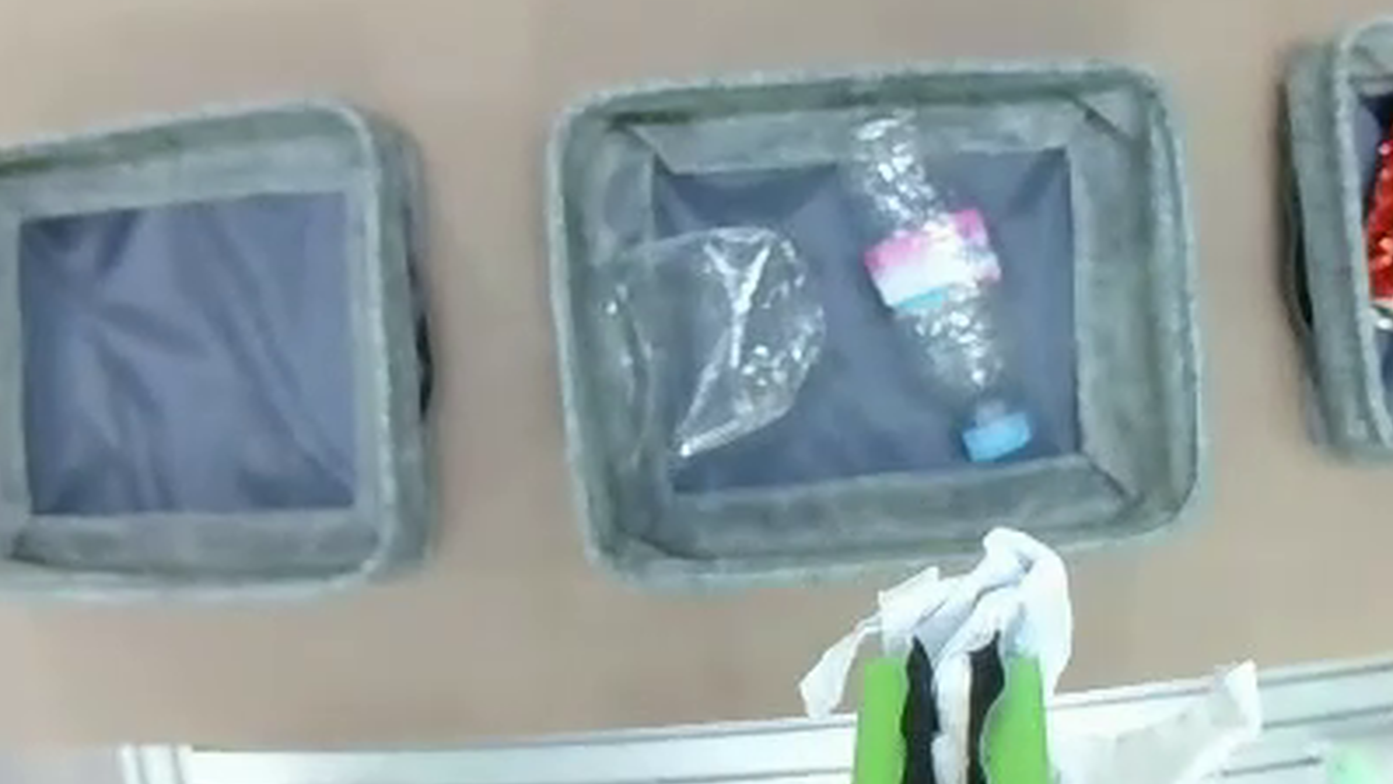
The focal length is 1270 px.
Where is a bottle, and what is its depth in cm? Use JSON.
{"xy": [929, 253], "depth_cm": 57.6}
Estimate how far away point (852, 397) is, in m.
0.62
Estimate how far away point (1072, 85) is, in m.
0.58
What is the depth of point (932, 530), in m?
0.62
